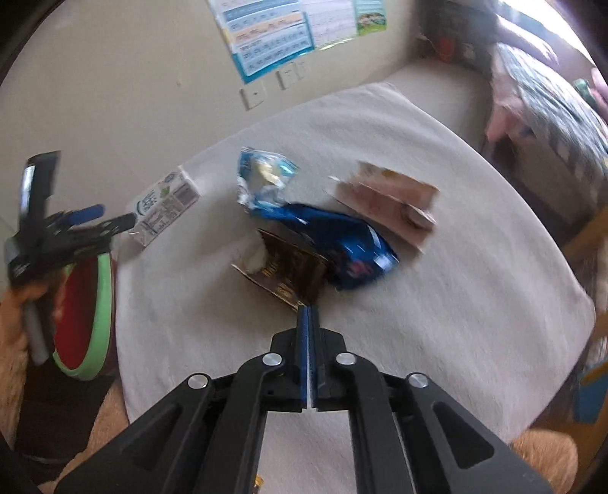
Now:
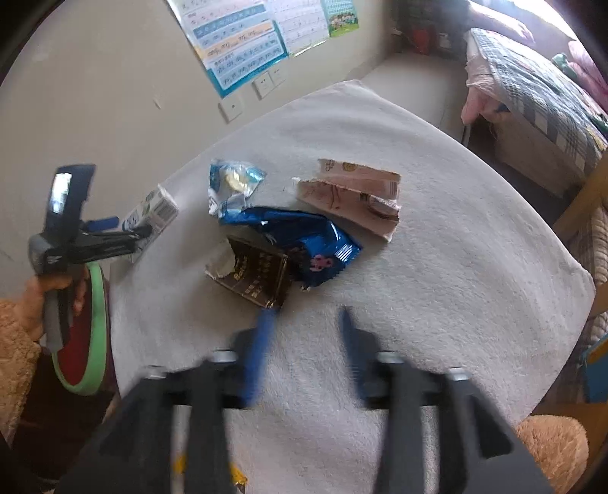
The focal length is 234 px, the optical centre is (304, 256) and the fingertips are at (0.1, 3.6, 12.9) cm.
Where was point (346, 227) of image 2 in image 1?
[383, 234]
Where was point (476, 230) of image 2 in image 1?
[498, 250]
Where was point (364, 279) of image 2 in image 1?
[396, 287]
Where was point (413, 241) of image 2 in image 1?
[442, 254]
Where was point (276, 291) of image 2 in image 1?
[308, 292]
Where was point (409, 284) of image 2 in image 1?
[436, 296]
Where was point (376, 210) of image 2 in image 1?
[412, 220]
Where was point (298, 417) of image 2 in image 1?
[321, 419]
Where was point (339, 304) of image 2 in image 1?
[370, 310]
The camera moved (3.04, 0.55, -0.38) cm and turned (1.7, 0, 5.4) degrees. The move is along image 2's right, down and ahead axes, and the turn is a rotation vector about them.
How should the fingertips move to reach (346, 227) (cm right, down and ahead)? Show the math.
Same point in image 1: (383, 234)
Lens distortion: small
Corrected for the turn = (383, 234) rotated by (-1.7, 0, -5.4) degrees = (381, 234)
Parallax in x = 381 − 346 = 35 px
Pixels from centre = 381 − 304 = 77 px
Depth = (focal length × move right − pixels from centre × move ahead) / parallax = (234 × 3.04 − 77 × (-0.38)) / 35 = (711.36 − (-29.26)) / 35 = 740.62 / 35 = 21.2 cm
Right of the camera = (x − centre x) × depth / focal length = (346 − 304) × 21.2 / 234 = 3.8 cm
Down from the camera = (y − centre y) × depth / focal length = (227 − 256) × 21.2 / 234 = -2.6 cm
From the fingertips = (right, down, depth) − fingertips = (3.8, -2.6, 21.2) − (0.1, 3.6, 12.9) = (3.7, -6.2, 8.3) cm
Between the fingers? no
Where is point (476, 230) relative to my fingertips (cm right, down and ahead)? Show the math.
Same point in image 1: (498, 250)
Lens distortion: too large to triangulate
Estimated depth ≈ 18.1 cm
Right of the camera ≈ 16.8 cm
Down from the camera ≈ -2.6 cm
From the fingertips = (right, down, depth) − fingertips = (16.8, -2.6, 18.1) − (0.1, 3.6, 12.9) = (16.7, -6.2, 5.2) cm
Between the fingers? no
